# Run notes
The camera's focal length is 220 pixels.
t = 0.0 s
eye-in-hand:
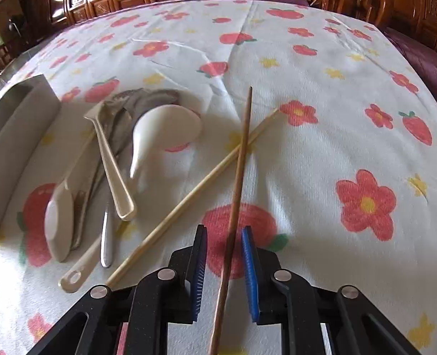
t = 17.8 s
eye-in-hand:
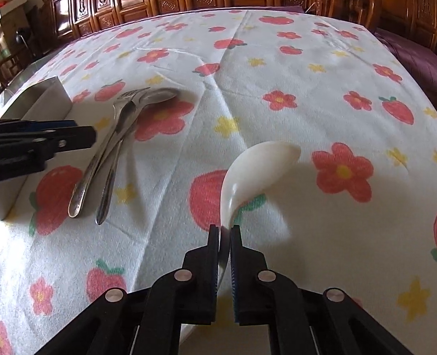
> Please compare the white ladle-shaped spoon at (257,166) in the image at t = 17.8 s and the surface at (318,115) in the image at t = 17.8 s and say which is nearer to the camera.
the white ladle-shaped spoon at (257,166) in the image at t = 17.8 s
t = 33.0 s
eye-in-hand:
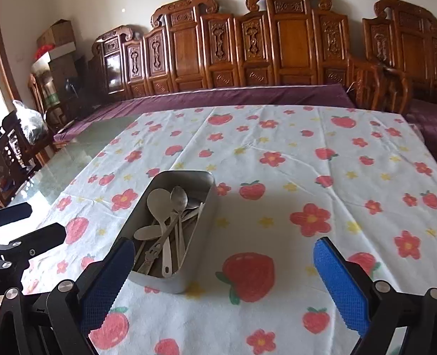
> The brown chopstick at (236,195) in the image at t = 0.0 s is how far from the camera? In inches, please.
5.7 in
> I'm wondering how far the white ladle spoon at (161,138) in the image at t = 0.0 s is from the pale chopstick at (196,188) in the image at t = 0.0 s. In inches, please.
1.7 in
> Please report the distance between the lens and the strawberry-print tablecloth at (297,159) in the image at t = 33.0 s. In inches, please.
18.1 in
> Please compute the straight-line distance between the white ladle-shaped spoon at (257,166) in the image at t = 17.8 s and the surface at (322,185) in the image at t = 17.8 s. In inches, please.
2.2 in
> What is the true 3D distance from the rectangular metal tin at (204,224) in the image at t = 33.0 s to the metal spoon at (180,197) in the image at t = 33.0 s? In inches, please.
3.6 in
